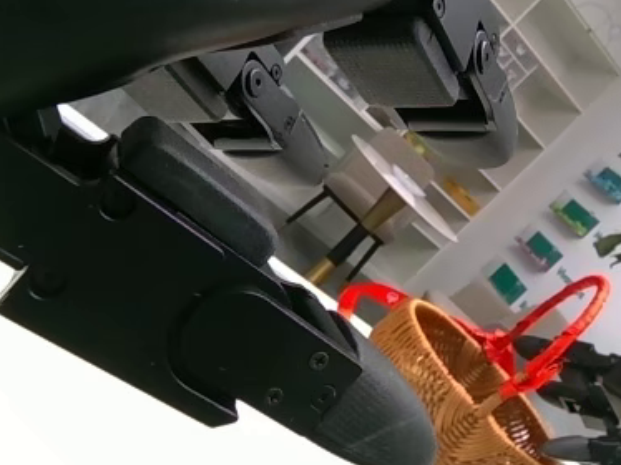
> Which is farther from the spot the photo was taken from, the point at <299, 236> or the basket seen at <464, 427>?
the point at <299, 236>
> Which is farther from the spot the photo was taken from, the point at <580, 450> or the point at <575, 198>?
the point at <575, 198>
> Which is farther from the spot the photo was taken from, the point at <558, 127> or the point at <190, 445>?
the point at <558, 127>
> From where this photo was taken, how far away is the point at <530, 34>? [feet]
approximately 12.9 ft
